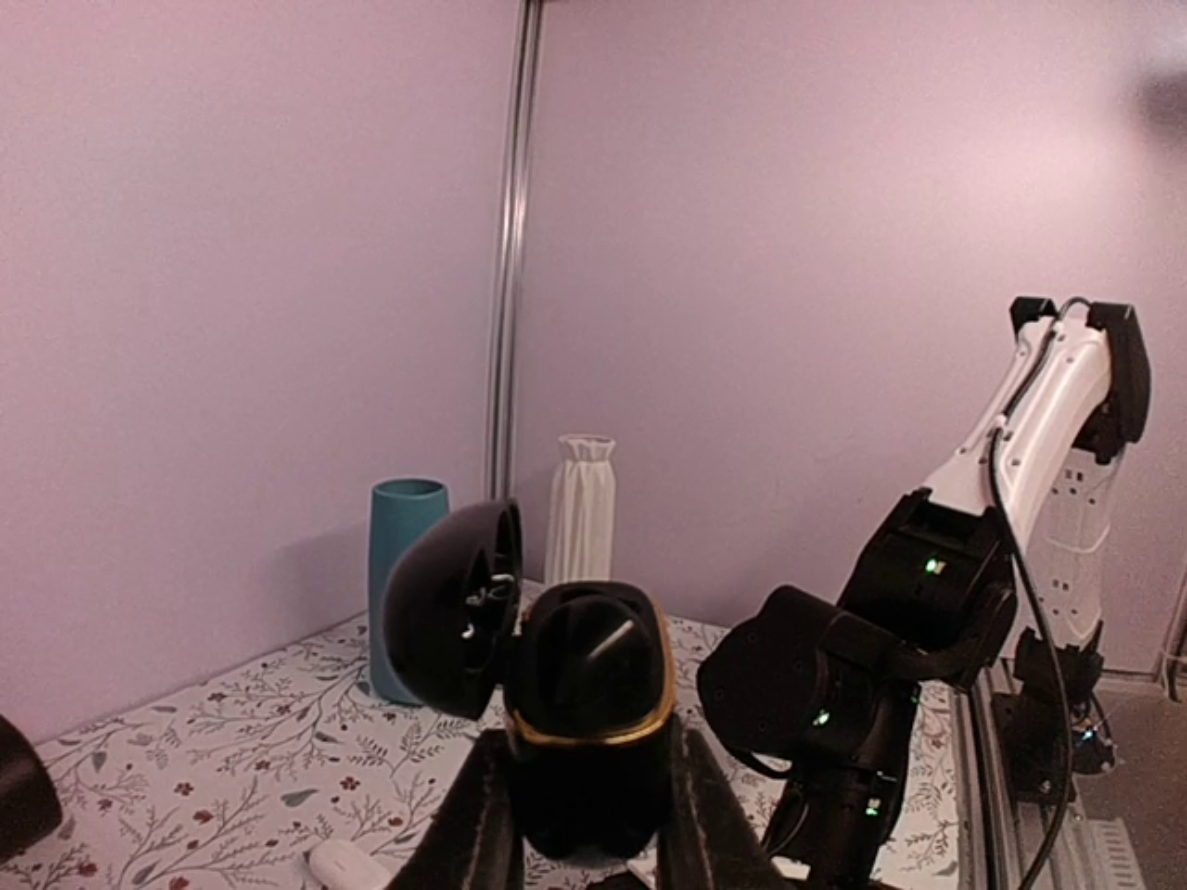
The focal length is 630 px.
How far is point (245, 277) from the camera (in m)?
0.556
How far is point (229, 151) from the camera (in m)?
0.505
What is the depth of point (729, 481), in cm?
83.2
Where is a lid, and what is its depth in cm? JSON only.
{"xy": [451, 607], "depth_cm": 8.0}
